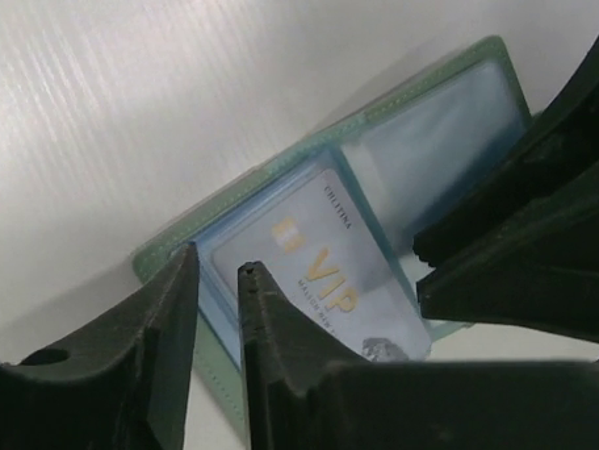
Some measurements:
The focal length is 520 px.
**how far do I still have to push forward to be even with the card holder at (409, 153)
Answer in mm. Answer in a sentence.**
The axial distance from the jaws to the card holder at (409, 153) is 57 millimetres.

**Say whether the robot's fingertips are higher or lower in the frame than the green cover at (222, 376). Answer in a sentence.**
The robot's fingertips are higher in the frame.

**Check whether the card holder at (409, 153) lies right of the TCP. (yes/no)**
yes

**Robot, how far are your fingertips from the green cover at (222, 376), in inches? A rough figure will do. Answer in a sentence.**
Measured from the fingertips, the green cover at (222, 376) is 2 inches away.

